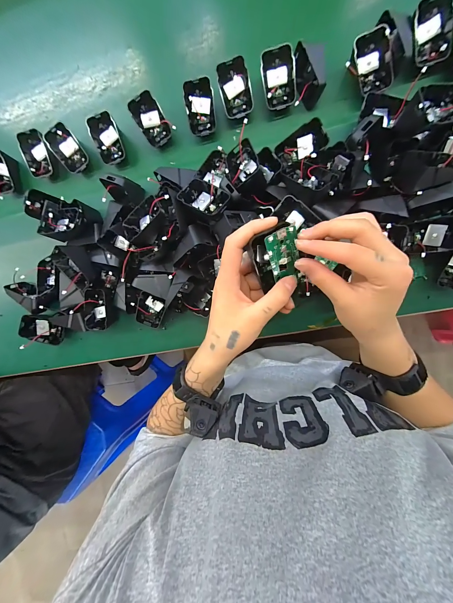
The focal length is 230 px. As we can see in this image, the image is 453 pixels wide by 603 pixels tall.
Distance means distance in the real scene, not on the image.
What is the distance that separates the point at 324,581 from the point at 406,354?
0.21 m

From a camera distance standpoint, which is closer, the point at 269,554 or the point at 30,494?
the point at 269,554

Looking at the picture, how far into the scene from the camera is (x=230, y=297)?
22.8 cm

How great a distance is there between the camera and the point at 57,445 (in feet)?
1.70

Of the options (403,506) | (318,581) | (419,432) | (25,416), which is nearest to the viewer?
(318,581)

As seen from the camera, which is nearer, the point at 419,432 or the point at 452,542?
the point at 452,542

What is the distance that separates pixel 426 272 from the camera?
0.35m

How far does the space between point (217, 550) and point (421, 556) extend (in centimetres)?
12.2

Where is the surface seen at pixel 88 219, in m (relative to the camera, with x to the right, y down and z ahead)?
(-0.221, -0.131, 0.375)

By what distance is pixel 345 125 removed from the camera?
34.5 centimetres

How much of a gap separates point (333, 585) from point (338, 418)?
0.12 m

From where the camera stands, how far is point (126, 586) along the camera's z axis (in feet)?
0.53

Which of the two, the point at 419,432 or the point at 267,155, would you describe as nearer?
the point at 419,432

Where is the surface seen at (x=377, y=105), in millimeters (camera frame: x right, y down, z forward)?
(203, -264, 315)

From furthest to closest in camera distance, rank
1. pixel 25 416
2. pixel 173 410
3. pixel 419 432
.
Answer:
1. pixel 25 416
2. pixel 173 410
3. pixel 419 432

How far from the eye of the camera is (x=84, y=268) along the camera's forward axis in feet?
1.16

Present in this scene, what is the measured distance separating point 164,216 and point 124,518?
1.178ft

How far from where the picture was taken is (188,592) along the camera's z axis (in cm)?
14.6

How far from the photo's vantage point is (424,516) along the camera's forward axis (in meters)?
0.16

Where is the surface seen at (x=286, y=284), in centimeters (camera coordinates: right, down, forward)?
(5.7, -1.7, 22.5)

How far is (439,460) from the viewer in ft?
0.62

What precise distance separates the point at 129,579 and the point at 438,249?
470 mm

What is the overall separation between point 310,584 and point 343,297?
19.3cm
